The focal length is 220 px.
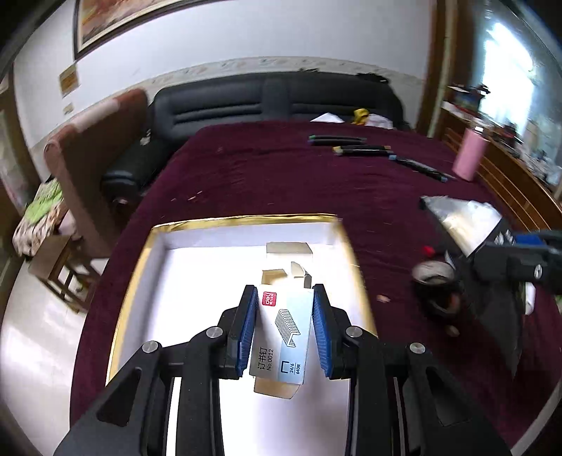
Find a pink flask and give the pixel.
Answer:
(469, 158)

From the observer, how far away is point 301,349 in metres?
0.093

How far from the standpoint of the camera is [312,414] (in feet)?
0.437

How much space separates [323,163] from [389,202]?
0.500 ft

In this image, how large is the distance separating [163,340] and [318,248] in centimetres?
19.5

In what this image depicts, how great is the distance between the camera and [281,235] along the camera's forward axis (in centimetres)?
23.7

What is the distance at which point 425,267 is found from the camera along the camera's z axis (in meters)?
0.220

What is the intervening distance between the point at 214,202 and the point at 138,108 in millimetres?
1496

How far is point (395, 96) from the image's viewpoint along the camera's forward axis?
46.53 inches

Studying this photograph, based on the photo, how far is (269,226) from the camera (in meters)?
0.233

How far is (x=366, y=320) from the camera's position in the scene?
0.514 feet

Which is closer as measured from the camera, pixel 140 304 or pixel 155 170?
pixel 140 304

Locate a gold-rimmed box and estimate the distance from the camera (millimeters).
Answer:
(246, 221), 236 millimeters

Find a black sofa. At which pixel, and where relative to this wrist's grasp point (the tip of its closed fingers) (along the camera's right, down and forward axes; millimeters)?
[274,98], offset (-48, -916, 1034)

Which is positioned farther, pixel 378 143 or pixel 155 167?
pixel 155 167

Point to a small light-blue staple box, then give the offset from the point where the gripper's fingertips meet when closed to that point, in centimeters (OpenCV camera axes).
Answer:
(283, 333), offset (0.1, 1.1, -3.5)

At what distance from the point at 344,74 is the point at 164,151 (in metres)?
1.359

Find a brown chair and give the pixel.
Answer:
(91, 168)

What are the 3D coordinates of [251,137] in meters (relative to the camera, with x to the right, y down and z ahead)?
(-0.075, -0.247, 0.489)

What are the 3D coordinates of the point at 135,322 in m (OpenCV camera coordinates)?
(-0.147, 0.085, 0.166)

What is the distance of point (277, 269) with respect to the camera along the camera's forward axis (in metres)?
0.110

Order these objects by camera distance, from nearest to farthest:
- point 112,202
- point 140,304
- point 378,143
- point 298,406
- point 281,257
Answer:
point 281,257
point 298,406
point 140,304
point 378,143
point 112,202
